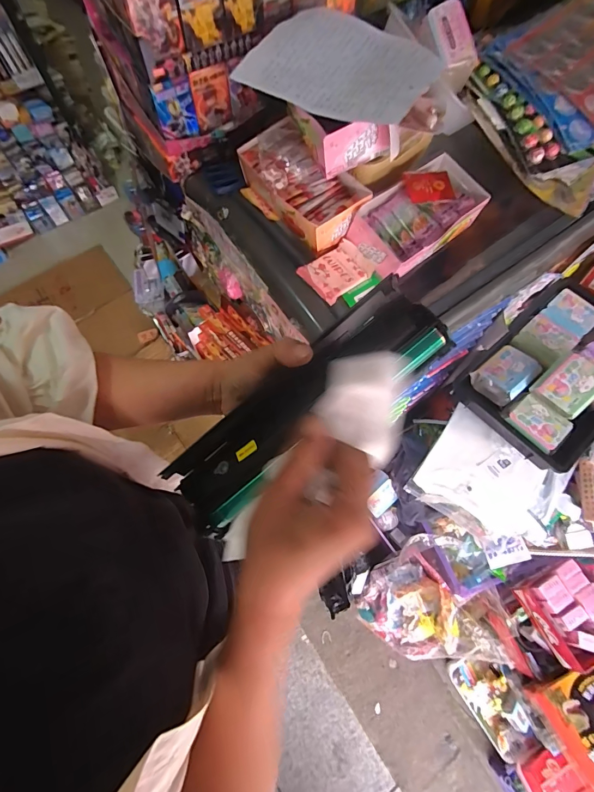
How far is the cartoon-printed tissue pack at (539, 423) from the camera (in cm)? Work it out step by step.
Edges: (513, 403), (562, 442)
Physical size ≈ 14.0 cm
Size in the image = √((562 - 513)² + (442 - 403)²) = 63 px
Focal length ≈ 370 px
Distance = focal length · physical size / size in the image = 370 · 14.0 / 63 = 82.2 cm
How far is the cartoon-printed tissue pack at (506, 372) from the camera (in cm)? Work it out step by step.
Edges: (482, 395), (528, 355)
Physical size ≈ 14.7 cm
Size in the image = √((528 - 482)² + (395 - 355)²) = 61 px
Distance = focal length · physical size / size in the image = 370 · 14.7 / 61 = 89.2 cm
